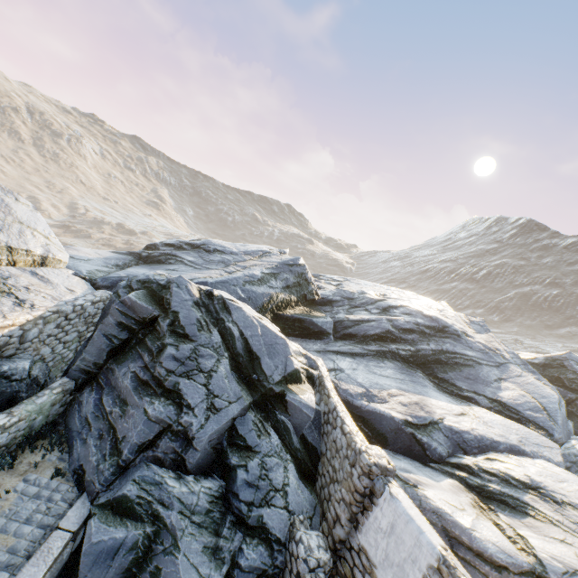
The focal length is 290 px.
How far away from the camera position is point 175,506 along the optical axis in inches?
225

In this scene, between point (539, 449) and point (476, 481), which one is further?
point (539, 449)

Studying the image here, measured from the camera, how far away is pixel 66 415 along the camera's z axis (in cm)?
822

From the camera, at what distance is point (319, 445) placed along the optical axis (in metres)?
8.44

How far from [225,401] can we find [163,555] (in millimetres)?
2940

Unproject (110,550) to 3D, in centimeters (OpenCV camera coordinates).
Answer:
(-321, 471, 520)

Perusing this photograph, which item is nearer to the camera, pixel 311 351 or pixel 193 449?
pixel 193 449

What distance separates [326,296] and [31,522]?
15519 millimetres

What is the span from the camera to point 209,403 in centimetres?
706

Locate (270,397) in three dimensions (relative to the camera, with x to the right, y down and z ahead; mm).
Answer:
(-530, 3115, 8273)

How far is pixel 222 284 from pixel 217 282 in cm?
25

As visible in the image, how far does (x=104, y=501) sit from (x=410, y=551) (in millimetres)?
5937

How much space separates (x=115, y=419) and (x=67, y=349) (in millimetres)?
3445

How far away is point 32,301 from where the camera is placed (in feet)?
28.9

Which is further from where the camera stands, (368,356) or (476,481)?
(368,356)

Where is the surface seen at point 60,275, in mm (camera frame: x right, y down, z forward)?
(-8819, -539, 11133)

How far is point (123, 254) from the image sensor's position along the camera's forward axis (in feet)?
62.9

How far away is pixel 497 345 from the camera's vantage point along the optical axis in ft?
59.6

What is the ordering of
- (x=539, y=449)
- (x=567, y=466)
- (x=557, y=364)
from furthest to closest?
1. (x=557, y=364)
2. (x=567, y=466)
3. (x=539, y=449)

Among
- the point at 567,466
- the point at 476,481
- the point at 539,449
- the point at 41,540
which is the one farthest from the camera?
the point at 567,466

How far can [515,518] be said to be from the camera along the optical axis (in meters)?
7.40

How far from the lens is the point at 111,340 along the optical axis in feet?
27.8

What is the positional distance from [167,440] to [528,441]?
42.5 ft
